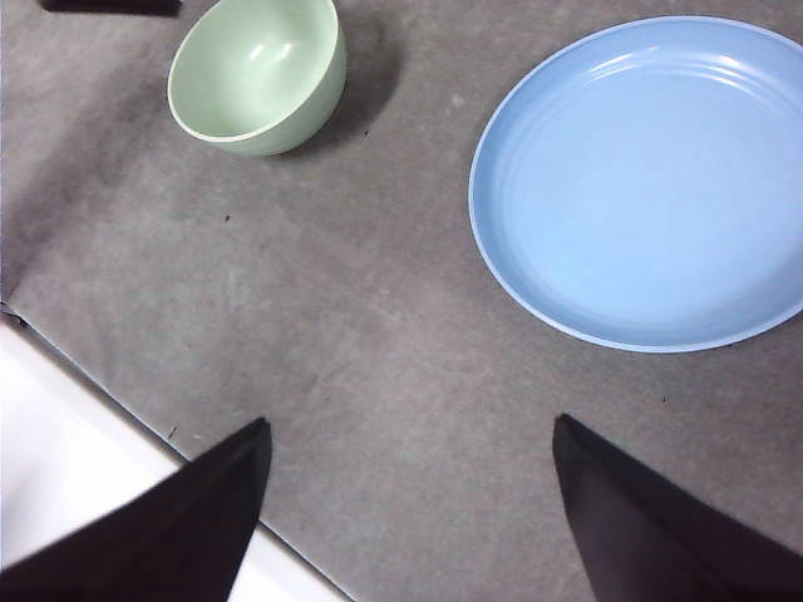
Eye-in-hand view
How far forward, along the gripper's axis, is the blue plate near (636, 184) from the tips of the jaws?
It's 22.4 centimeters.
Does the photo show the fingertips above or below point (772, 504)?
In the photo, the fingertips are above point (772, 504).
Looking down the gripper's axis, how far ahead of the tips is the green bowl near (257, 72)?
38.4 centimeters from the fingertips.
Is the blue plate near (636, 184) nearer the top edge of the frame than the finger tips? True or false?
True.
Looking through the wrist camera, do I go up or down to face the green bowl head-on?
In the picture, up.
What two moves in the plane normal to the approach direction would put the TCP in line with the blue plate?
Needs 12.9 centimeters right and 1.5 centimeters up to point at the blue plate.
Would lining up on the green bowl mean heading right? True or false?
false
